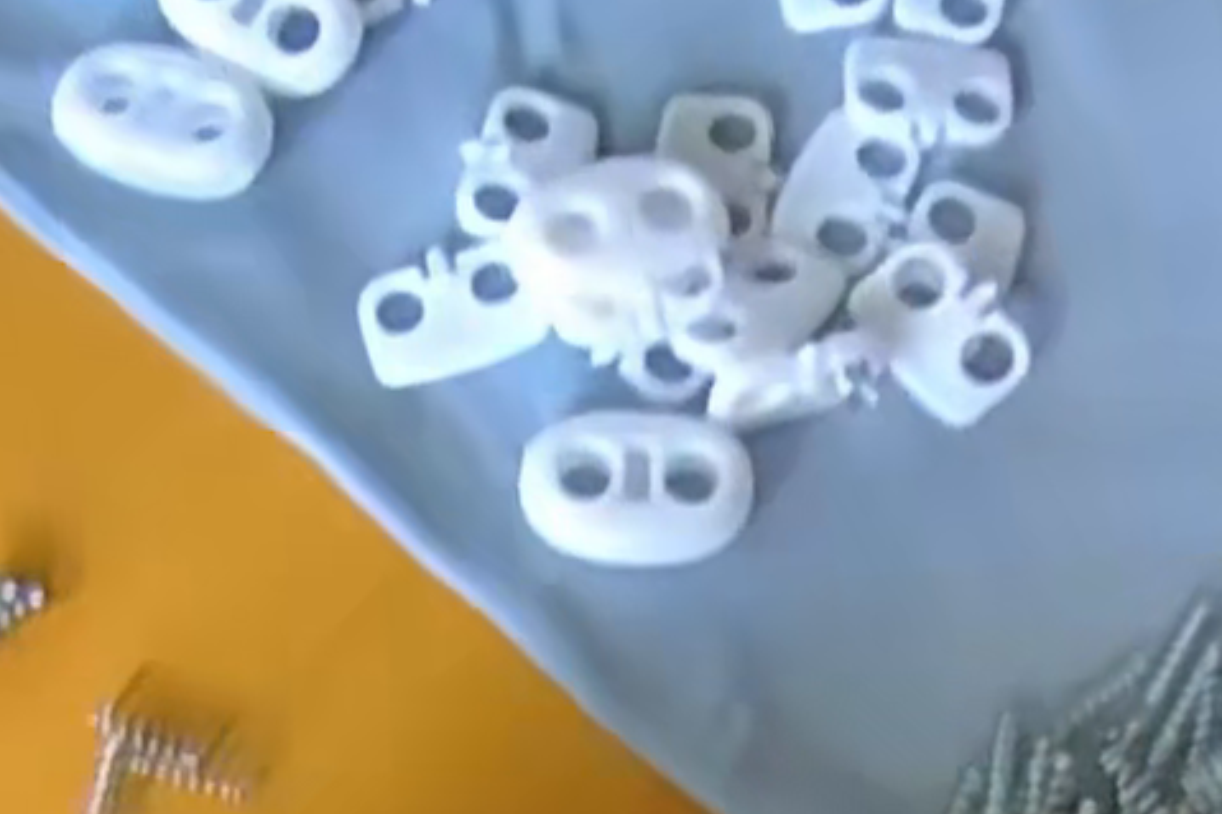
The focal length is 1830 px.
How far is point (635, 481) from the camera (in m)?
0.175
